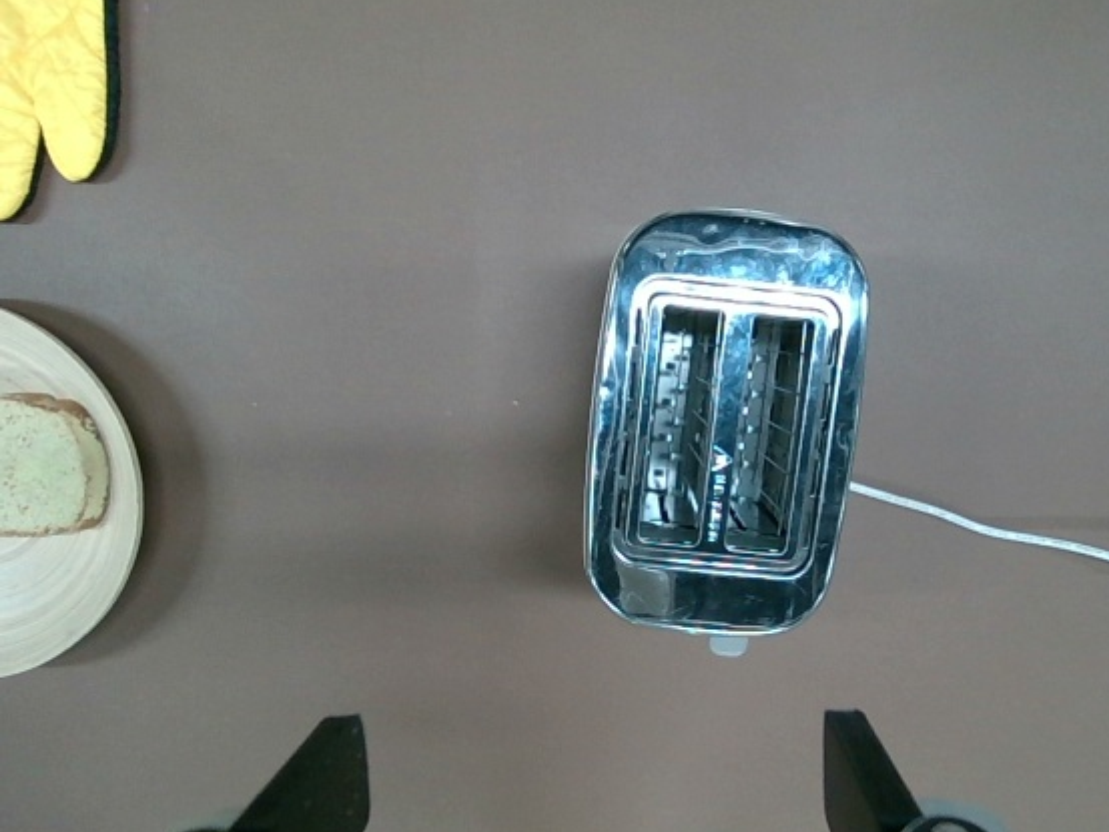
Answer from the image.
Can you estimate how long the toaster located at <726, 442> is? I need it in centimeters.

It's 24.6 centimeters long.

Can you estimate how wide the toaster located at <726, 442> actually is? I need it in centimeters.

roughly 15.4 centimeters

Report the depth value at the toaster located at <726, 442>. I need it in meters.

0.448 meters.

